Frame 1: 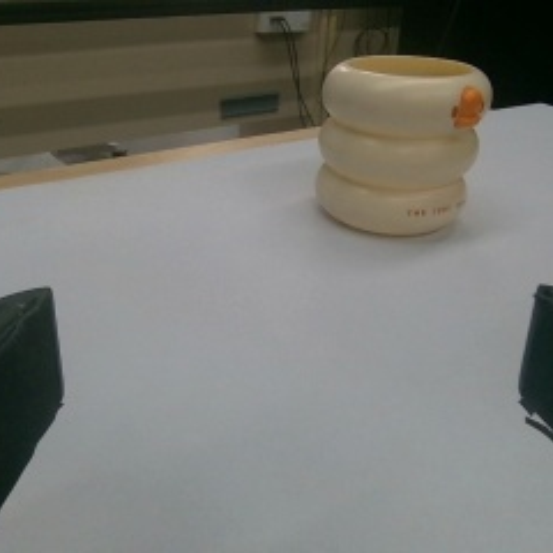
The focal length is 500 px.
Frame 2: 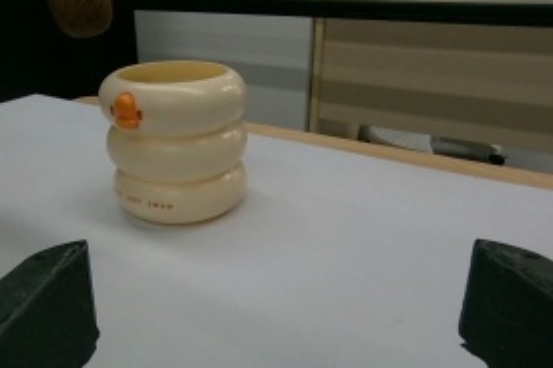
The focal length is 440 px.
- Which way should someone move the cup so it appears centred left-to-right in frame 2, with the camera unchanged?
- right
